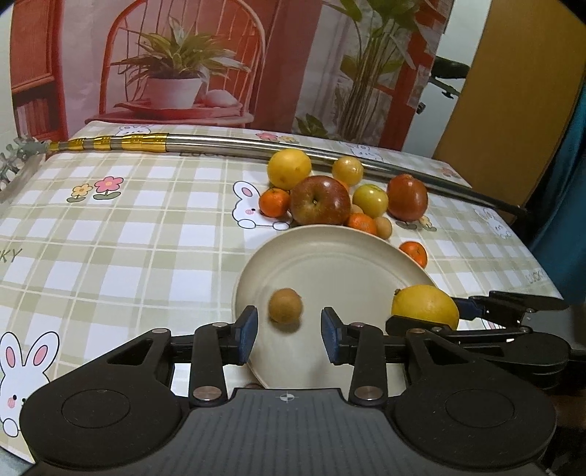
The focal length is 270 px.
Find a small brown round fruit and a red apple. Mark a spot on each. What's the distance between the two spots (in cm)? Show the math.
Small brown round fruit: pixel (286, 311), depth ≈ 19.2 cm
Red apple: pixel (320, 201), depth ≈ 26.4 cm
Offset in the image plane ≈ 9.6 cm
Depth offset = 26.4 − 19.2 = 7.2 cm
Total distance = √(offset in the image plane² + depth offset²) = √(9.6² + 7.2²) = 12.0 cm
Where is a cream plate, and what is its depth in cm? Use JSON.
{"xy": [329, 238], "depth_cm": 26.7}
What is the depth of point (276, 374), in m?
0.170
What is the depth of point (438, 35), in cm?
52.5
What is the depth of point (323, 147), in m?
0.490
